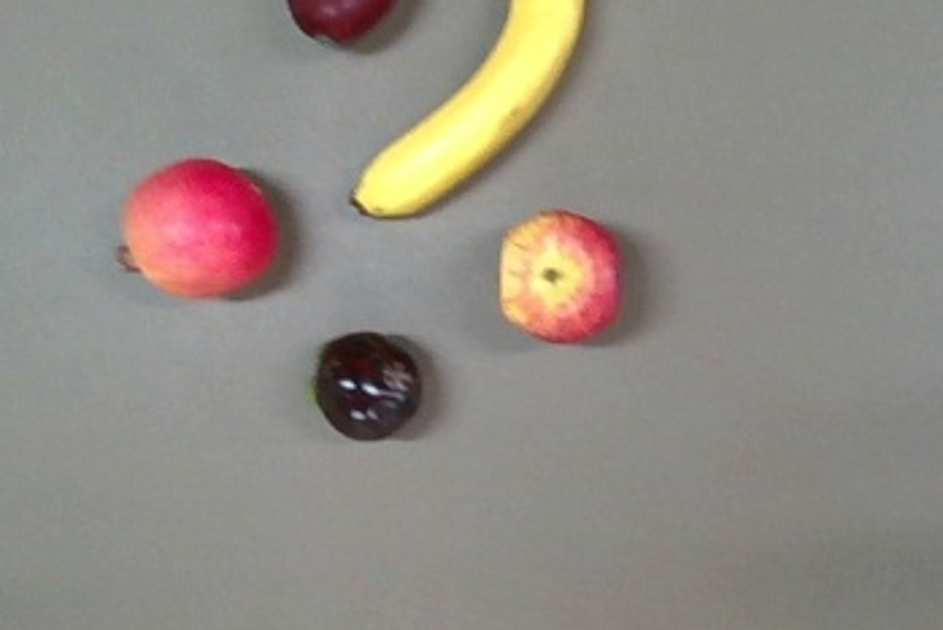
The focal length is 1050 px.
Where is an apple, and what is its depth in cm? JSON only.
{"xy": [560, 255], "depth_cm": 53.4}
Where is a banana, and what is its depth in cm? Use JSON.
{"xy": [452, 141], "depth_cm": 55.9}
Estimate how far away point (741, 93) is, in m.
0.578
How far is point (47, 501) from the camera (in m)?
0.645
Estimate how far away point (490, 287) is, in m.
0.604
